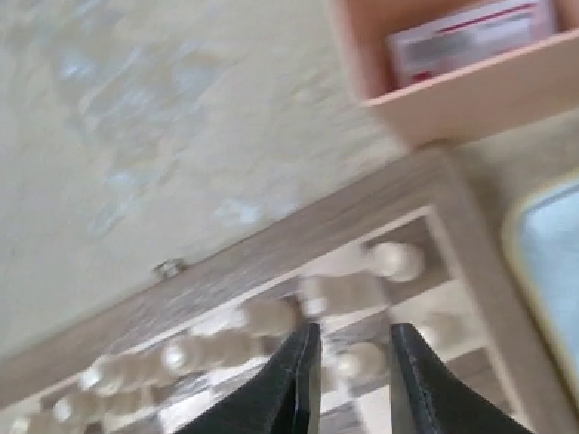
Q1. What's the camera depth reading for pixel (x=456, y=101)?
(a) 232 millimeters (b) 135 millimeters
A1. (a) 232 millimeters

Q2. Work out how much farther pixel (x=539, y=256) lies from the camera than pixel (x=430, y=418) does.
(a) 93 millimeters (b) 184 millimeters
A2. (b) 184 millimeters

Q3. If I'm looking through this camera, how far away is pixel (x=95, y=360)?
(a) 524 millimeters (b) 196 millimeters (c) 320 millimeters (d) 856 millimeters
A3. (c) 320 millimeters

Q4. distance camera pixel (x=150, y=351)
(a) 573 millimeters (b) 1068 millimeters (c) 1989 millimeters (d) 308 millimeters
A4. (d) 308 millimeters

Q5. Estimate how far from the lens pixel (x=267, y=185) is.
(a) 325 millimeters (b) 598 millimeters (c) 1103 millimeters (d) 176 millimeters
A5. (a) 325 millimeters

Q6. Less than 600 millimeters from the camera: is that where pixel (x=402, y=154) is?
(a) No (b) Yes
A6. (b) Yes

